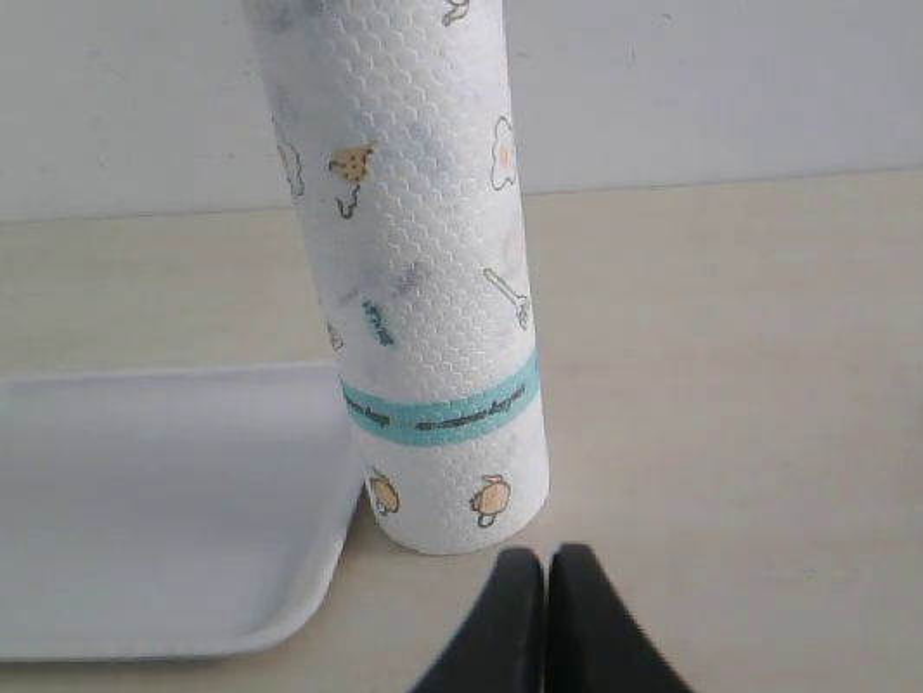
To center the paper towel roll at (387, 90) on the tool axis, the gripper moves 1.8 inches left and 2.5 inches up.
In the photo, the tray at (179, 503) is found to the left of the gripper.
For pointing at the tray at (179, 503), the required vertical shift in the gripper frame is down.
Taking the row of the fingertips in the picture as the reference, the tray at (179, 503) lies above it.
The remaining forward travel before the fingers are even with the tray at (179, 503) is 10.3 inches.
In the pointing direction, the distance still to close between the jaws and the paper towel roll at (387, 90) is 6.7 inches.
